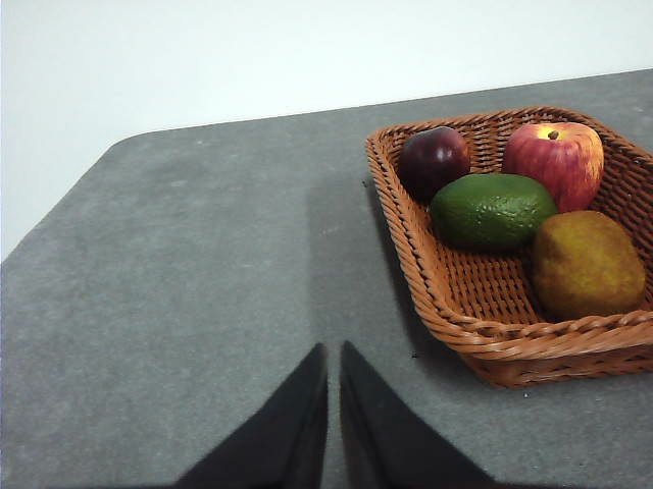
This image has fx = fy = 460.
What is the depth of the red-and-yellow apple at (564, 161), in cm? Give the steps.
Real span ≈ 7.0 cm
Endpoints: (518, 129), (599, 186)
Apparent span = √((599 − 518)² + (186 − 129)²) = 99 px
Distance = focal length × real span ÷ apparent span = 460 × 7.0 ÷ 99 = 32.5 cm
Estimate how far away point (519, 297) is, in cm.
29.8
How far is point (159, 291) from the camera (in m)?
0.357
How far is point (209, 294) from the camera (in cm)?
34.8
